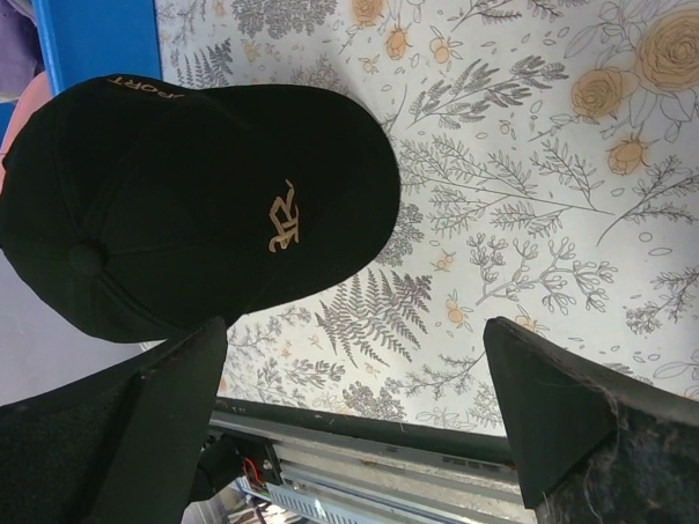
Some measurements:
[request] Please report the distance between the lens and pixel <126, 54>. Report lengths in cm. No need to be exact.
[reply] 48 centimetres
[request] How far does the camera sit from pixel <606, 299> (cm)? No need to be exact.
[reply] 28 centimetres
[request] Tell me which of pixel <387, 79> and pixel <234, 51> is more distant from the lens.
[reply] Pixel <234, 51>
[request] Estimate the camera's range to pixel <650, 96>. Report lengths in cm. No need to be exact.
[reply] 24 centimetres
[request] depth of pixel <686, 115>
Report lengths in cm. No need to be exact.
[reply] 23 centimetres
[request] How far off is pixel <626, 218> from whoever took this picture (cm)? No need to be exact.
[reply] 26 centimetres
